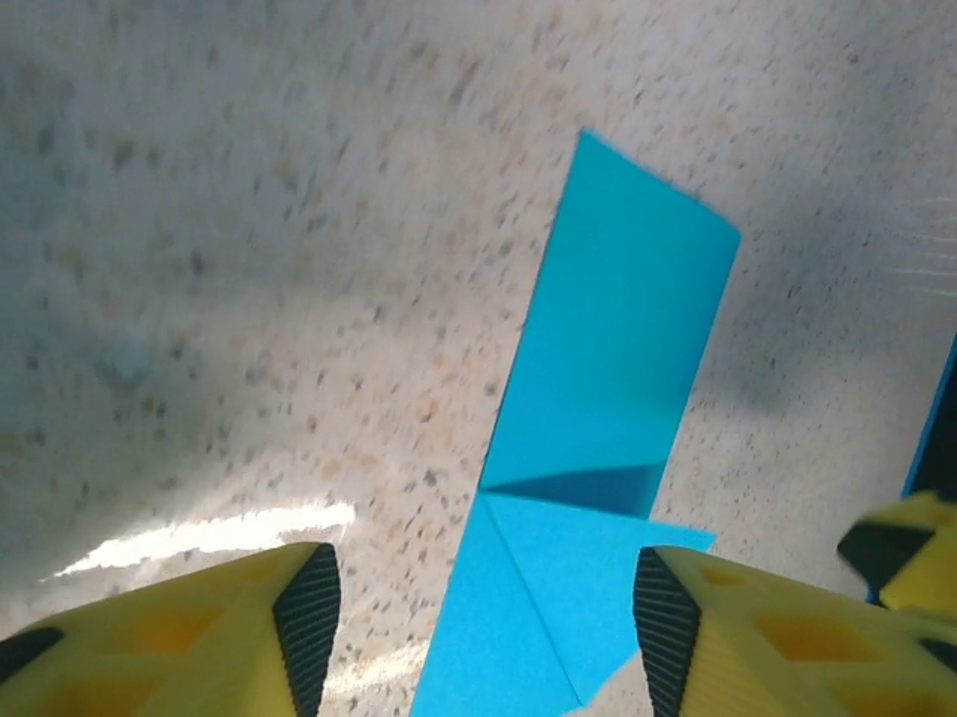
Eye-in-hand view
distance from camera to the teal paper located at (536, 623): 19.0 centimeters
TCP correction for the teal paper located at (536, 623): right by 1.6 centimeters; down by 9.1 centimeters
